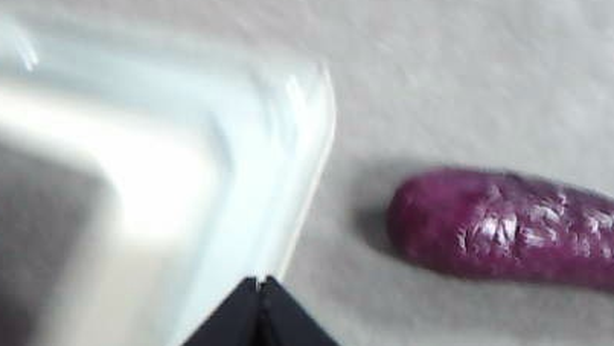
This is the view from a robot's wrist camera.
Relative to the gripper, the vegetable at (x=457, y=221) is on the right.
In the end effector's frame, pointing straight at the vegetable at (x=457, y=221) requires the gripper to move down.
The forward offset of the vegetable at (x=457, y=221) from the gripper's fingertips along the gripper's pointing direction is 10.8 cm.
